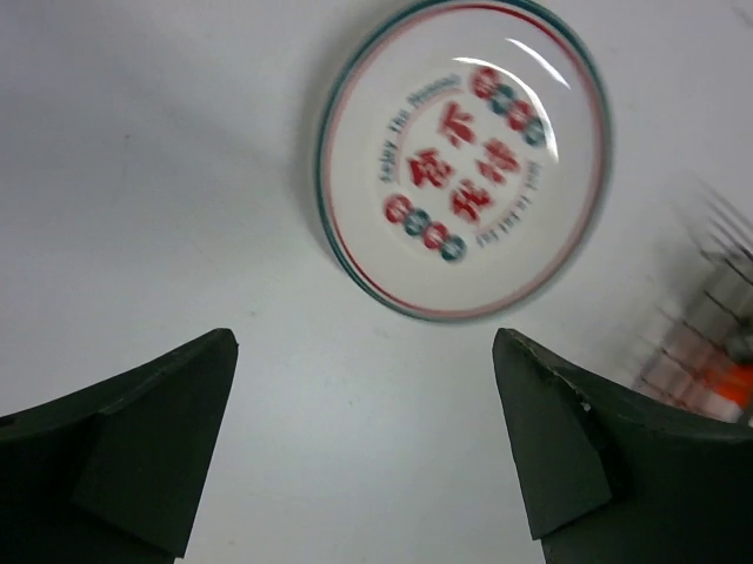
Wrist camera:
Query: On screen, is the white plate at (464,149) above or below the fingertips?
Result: Above.
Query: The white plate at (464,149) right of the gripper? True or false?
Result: True.
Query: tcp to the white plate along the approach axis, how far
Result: About 17.0 centimeters.
